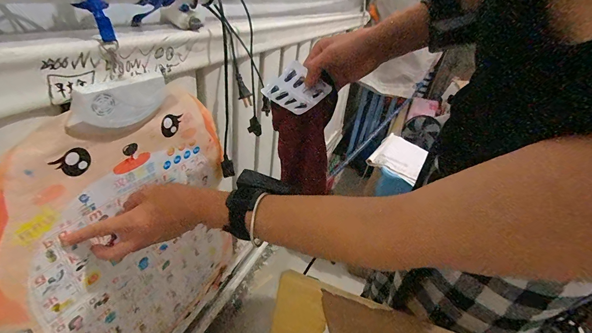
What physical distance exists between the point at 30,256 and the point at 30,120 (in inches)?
5.78

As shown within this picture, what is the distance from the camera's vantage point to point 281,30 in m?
0.626

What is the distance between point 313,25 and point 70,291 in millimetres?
760

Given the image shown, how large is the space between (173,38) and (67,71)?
0.139 metres

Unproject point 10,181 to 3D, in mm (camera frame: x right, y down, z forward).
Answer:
(-261, 14, 256)

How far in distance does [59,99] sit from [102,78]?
1.87 inches

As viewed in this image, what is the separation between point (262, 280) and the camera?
1.135m

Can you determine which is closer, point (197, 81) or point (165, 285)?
point (197, 81)

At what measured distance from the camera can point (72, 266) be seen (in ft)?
1.128

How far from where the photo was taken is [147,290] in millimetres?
481

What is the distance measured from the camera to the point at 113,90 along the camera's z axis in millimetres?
295

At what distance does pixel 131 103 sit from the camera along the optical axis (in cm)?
32.2

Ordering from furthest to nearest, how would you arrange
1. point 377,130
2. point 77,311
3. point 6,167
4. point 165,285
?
point 377,130 → point 165,285 → point 77,311 → point 6,167

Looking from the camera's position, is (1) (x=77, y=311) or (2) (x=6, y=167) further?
(1) (x=77, y=311)

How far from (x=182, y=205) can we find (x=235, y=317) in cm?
84.3

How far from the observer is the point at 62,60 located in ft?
0.856

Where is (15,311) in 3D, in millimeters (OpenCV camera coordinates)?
(-299, 154, 299)

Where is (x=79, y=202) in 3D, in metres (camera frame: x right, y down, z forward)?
(-0.252, 0.042, 0.327)

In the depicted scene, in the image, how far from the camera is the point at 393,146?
39.51 inches

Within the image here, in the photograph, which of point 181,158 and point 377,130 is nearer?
point 181,158

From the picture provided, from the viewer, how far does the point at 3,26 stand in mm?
272

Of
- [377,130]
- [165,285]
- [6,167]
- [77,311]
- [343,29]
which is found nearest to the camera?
[6,167]

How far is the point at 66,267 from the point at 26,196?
113 millimetres
